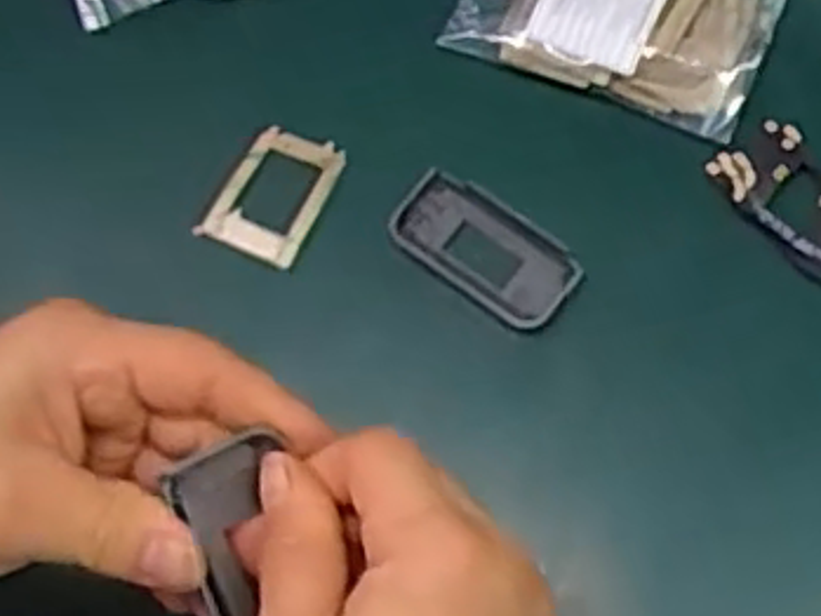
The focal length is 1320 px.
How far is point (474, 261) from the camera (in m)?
0.533
